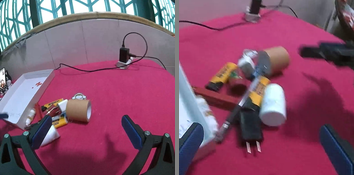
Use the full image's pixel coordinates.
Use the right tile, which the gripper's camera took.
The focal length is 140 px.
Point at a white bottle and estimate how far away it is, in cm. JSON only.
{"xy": [273, 107], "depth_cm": 18.9}
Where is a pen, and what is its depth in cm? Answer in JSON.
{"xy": [240, 102], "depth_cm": 21.1}
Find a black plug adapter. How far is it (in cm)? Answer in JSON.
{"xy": [250, 128], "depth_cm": 18.0}
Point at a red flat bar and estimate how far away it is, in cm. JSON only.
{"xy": [215, 97], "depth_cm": 21.0}
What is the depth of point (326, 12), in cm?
177.0
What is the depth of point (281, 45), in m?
0.40
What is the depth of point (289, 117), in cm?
22.2
